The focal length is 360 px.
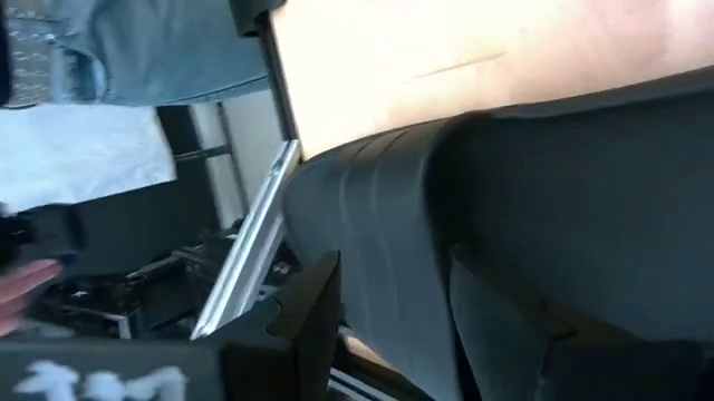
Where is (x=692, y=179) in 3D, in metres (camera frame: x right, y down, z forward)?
(0.086, -0.006, 0.093)

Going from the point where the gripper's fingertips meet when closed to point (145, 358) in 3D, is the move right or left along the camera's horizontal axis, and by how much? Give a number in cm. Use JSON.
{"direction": "left", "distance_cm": 3.1}

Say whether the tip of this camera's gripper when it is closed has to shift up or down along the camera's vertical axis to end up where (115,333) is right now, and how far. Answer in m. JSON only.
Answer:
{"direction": "down", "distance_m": 0.117}

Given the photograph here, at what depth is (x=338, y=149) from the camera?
19.0cm

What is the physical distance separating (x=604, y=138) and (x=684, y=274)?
43 millimetres

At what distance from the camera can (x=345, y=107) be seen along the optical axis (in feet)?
0.71

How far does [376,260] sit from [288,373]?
9.9cm

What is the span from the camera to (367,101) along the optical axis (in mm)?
203

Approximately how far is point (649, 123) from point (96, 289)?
459 millimetres

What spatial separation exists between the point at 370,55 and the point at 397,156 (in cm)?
8.5

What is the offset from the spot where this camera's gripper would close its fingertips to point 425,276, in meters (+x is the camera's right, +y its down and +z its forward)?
(0.014, 0.008, 0.021)

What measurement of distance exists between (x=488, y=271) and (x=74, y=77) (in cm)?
64.6

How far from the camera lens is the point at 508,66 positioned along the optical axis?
0.478ft

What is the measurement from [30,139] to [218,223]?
2.828 ft

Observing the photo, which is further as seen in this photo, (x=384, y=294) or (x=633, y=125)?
(x=384, y=294)

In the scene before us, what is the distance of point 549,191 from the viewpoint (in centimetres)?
11.7

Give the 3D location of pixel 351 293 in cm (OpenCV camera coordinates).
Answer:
(-0.3, 4.5, 18.0)

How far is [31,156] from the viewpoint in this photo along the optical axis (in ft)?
4.88

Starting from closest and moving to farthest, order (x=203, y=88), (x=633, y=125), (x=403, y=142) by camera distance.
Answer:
1. (x=633, y=125)
2. (x=403, y=142)
3. (x=203, y=88)

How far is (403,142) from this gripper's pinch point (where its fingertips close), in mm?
50

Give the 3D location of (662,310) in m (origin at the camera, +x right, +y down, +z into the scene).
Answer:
(0.089, 0.032, 0.106)

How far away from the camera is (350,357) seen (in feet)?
0.91

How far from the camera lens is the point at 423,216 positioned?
12.3 centimetres

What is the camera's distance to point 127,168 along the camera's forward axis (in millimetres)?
1709

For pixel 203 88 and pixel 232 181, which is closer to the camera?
pixel 203 88

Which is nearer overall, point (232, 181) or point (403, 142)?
point (403, 142)

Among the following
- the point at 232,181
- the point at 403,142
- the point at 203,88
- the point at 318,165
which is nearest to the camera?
the point at 403,142
